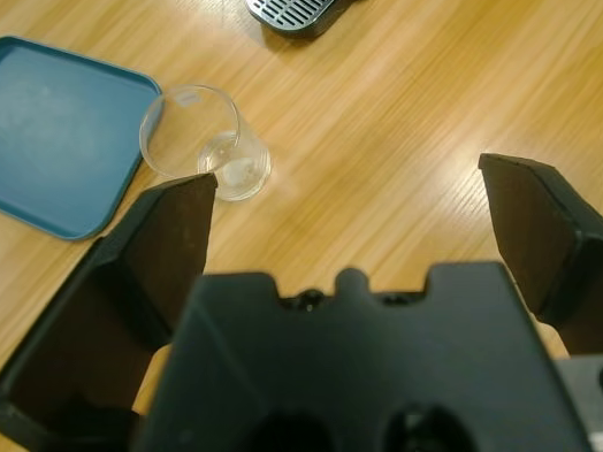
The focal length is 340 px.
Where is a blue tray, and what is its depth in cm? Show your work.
Position in the image: (54, 130)
Endpoints: (25, 220), (74, 54)
Size in pixels = √((74 - 25)² + (220 - 54)²) = 173 px
Physical size ≈ 17.5 cm
Distance = focal length × physical size / size in pixels = 340 × 17.5 / 173 = 34.4 cm
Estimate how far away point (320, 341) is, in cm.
4.8
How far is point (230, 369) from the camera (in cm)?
4.5
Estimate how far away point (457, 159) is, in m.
0.302
